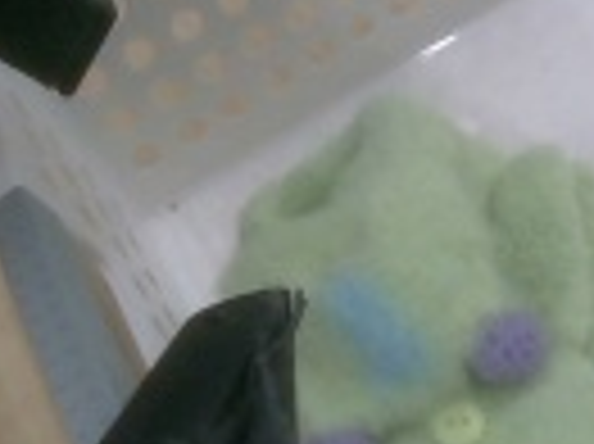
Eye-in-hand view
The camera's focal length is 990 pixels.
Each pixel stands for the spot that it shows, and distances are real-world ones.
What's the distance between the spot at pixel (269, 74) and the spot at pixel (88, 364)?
Approximately 14.3 cm.
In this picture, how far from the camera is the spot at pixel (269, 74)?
30.5 cm from the camera.
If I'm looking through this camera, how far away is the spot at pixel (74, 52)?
20.1 cm, roughly.
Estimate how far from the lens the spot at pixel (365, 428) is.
21.0 cm from the camera.
